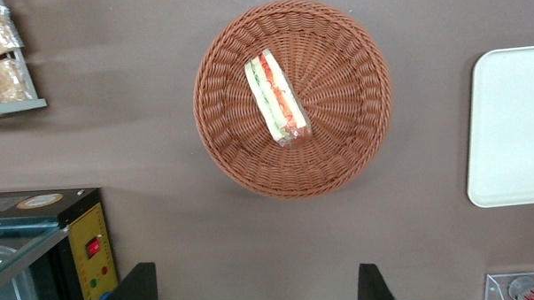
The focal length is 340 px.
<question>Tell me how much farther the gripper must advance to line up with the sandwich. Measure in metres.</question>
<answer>Counting only the direction the gripper points, the sandwich is ahead of the jaw tips by 0.318 meters.</answer>
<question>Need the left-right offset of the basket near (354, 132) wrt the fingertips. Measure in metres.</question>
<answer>Laterally, the basket lies away from the gripper tips by 0.125 meters right.</answer>
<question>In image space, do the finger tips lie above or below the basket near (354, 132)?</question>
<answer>The finger tips appear below the basket near (354, 132) in the 2D image.</answer>
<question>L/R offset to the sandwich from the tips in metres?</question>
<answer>The arm's lateral step to align the jaws with the sandwich is 0.003 meters right.</answer>
